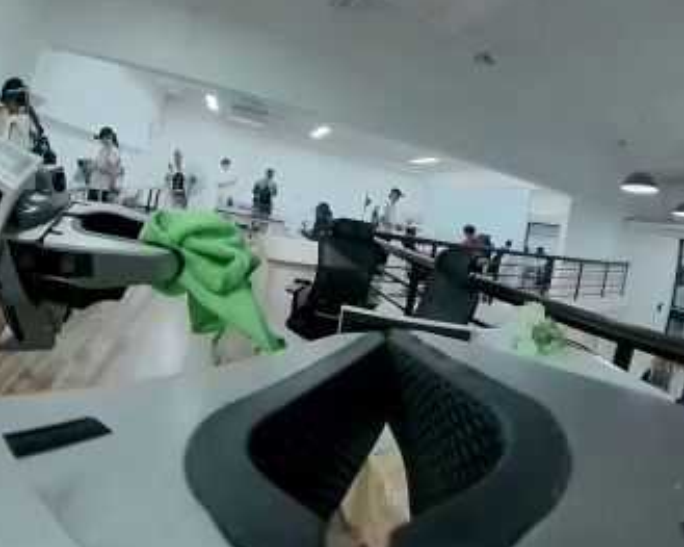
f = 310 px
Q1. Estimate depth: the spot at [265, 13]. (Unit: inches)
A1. 100.8 in.

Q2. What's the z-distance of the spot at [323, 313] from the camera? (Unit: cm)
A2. Estimated at 245.2 cm.

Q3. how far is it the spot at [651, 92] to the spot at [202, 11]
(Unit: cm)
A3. My estimate is 553.8 cm.

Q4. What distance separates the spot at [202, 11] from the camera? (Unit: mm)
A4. 2425 mm, roughly.

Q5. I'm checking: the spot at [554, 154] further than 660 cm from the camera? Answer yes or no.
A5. no

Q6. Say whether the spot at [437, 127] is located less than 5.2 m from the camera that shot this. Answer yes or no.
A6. yes

